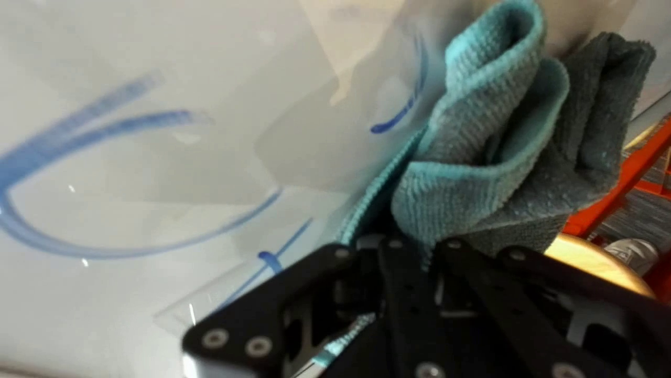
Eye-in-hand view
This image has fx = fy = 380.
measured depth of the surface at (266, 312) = 4 inches
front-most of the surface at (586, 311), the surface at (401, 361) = the surface at (401, 361)
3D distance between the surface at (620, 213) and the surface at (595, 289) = 81 inches
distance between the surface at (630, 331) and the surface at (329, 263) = 3 inches
